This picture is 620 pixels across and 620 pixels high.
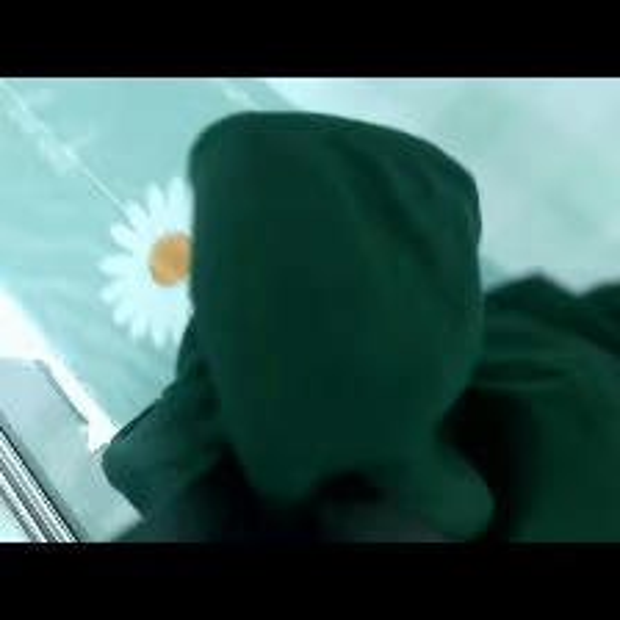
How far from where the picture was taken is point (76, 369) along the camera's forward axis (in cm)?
47.6

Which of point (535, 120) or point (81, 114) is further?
point (81, 114)

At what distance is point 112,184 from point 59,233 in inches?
2.29

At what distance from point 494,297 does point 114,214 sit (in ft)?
0.93

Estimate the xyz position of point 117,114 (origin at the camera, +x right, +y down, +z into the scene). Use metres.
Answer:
(-0.118, -0.179, 0.493)

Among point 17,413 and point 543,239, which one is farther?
point 17,413

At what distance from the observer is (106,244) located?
47.6 centimetres

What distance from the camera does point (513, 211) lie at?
349 millimetres

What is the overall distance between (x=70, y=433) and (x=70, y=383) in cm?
3.7

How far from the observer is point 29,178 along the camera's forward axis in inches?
20.51

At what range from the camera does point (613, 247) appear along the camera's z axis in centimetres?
32.6

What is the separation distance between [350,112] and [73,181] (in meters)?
0.23

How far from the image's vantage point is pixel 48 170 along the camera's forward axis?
0.51 meters

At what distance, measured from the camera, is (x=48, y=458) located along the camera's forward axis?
48.4 cm

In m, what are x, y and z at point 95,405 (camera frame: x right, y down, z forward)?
(-0.127, 0.045, 0.465)

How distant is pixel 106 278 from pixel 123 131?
0.381ft

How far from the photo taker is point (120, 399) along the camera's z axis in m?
0.46

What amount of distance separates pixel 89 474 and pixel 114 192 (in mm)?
213

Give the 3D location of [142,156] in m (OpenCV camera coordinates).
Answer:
(-0.095, -0.141, 0.476)

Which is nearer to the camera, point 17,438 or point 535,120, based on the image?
point 535,120

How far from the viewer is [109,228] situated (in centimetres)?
47.7
